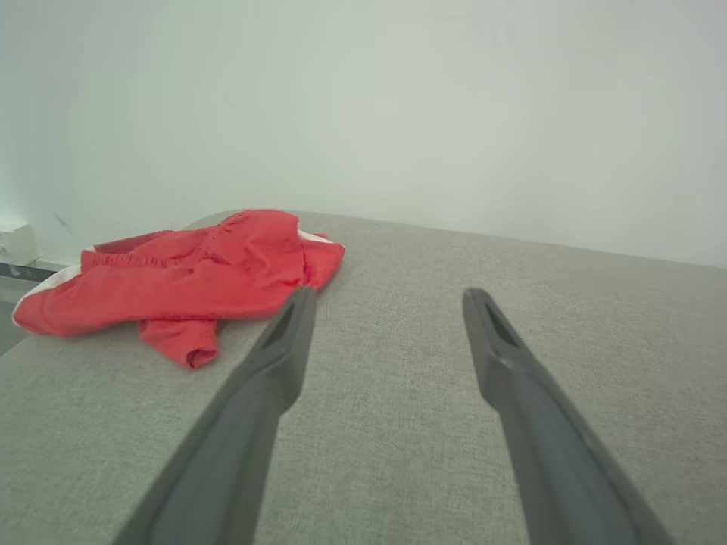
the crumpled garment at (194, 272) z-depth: 30 cm
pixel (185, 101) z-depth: 64 cm
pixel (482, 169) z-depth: 61 cm
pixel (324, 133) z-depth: 63 cm
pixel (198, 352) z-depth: 25 cm
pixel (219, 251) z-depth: 34 cm
